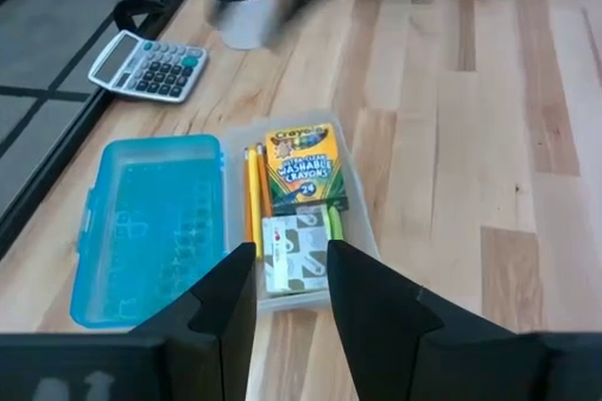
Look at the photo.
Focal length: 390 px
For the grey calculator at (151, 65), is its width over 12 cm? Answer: yes
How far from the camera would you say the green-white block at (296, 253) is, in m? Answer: 0.353 m
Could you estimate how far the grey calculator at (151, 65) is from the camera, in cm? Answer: 58.0 cm
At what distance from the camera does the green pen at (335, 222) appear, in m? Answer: 0.365 m
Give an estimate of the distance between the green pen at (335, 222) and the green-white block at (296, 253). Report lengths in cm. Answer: 4.9 cm
